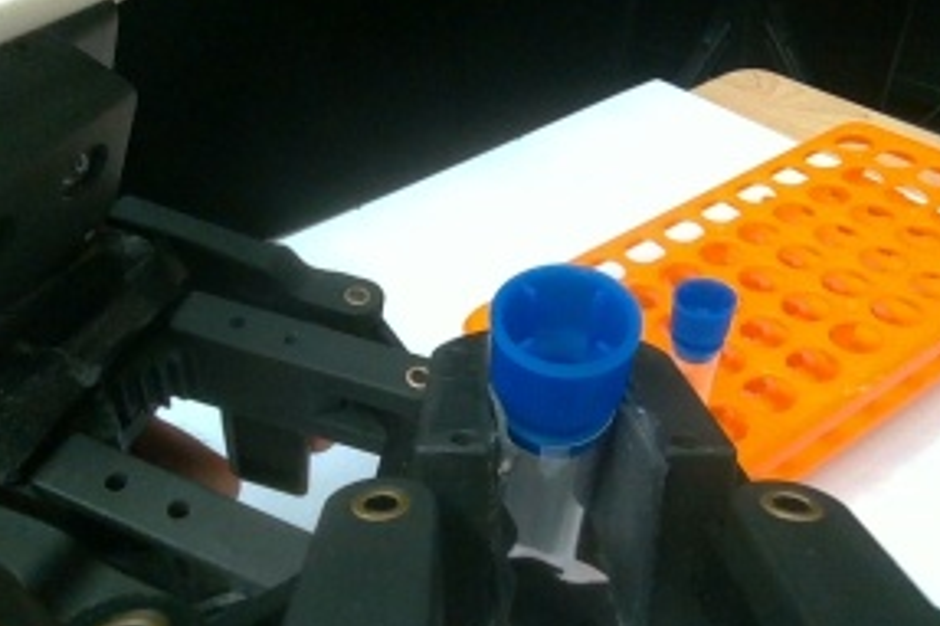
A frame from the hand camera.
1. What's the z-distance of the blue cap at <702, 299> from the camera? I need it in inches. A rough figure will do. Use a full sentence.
In camera coordinates, the blue cap at <702, 299> has a depth of 7 in.
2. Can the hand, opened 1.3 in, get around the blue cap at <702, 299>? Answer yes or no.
Yes
